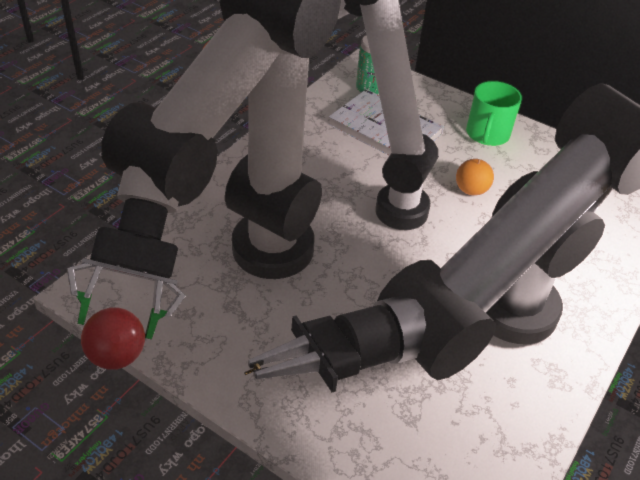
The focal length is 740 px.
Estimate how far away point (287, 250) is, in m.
1.18
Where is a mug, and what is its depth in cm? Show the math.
Location: (490, 118)
Endpoints: (471, 108), (515, 119)
Span in the image = √((515 − 471)² + (119 − 108)²) = 45 px
Real span ≈ 8.5 cm
Distance = focal length × real span / span in the image = 740 × 8.5 / 45 = 139.8 cm
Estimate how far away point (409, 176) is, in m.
1.20
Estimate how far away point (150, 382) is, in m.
1.05
